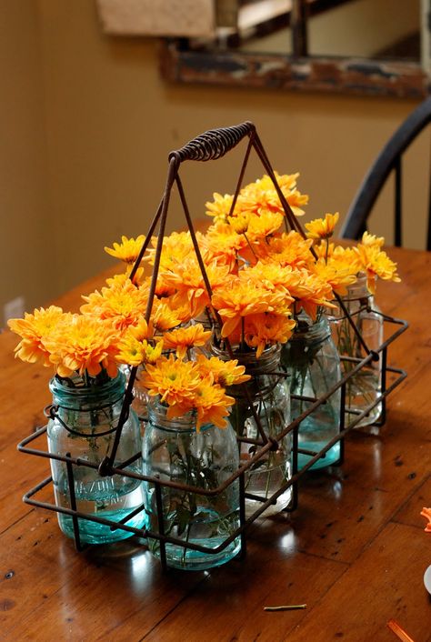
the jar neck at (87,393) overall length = 0.07 m
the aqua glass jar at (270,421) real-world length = 0.16 m
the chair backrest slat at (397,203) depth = 2.48 m
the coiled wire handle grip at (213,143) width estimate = 0.03 m
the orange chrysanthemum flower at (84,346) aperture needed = 0.06 m
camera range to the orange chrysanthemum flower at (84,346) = 1.41 m
